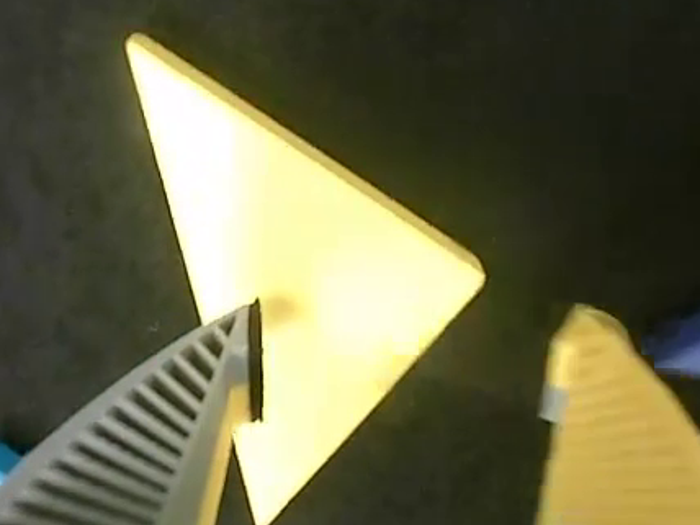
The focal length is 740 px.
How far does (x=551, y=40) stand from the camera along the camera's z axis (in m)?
0.110

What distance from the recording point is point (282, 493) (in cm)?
14.7

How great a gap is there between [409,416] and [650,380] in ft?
0.153

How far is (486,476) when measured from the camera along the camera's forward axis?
0.150m

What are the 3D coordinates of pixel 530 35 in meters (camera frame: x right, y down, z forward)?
(0.026, -0.033, 0.109)

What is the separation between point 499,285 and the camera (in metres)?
0.132

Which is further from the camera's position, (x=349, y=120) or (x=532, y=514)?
(x=532, y=514)

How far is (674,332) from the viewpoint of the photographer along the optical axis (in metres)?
0.137

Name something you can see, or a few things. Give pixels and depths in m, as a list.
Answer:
- big yellow triangle (300,257): 0.123 m

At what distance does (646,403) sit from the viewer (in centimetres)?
10.8

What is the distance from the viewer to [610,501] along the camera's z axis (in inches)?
3.54

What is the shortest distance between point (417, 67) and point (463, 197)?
0.024 meters

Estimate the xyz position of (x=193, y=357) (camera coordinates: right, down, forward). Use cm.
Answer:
(-2.4, 1.4, 11.2)

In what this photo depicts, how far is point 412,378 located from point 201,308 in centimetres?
4.2

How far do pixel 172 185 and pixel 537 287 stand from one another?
6.5cm

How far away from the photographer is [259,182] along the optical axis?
116 mm

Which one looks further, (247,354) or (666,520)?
(247,354)
